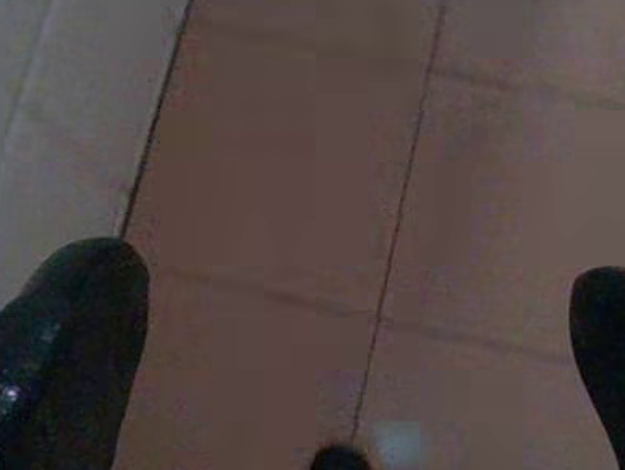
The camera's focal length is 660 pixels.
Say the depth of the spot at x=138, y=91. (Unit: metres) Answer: 0.704
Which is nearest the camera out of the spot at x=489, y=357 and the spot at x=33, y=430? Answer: spot at x=33, y=430
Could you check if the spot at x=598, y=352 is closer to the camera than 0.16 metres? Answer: Yep
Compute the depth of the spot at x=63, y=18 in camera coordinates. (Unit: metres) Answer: 0.498
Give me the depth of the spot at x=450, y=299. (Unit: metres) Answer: 0.734
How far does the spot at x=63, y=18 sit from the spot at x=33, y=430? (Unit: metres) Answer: 0.497
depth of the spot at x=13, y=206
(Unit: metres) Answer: 0.500
